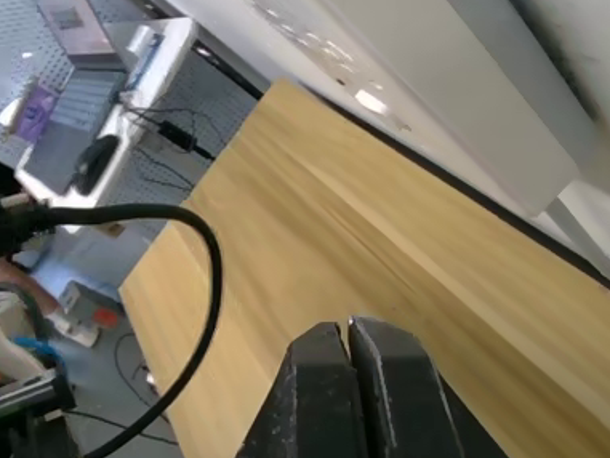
Between the spot at pixel 497,372 and the spot at pixel 168,263, which is at greater depth?
the spot at pixel 168,263
Is the spot at pixel 87,148 nearer to the camera than the spot at pixel 338,241, or the other way round?
the spot at pixel 338,241
Between the spot at pixel 338,241 and the spot at pixel 497,372, how far is it?
~6.6 inches
Please tell me the depth of the spot at pixel 321,236 as seen from the camera.
~19.4 inches
Who is nearer to the camera, the spot at pixel 588,343 or the spot at pixel 245,215?
the spot at pixel 588,343
How far would I have to move to get from the spot at pixel 168,263 to the spot at pixel 87,148 in a straight line?
~17.7 inches
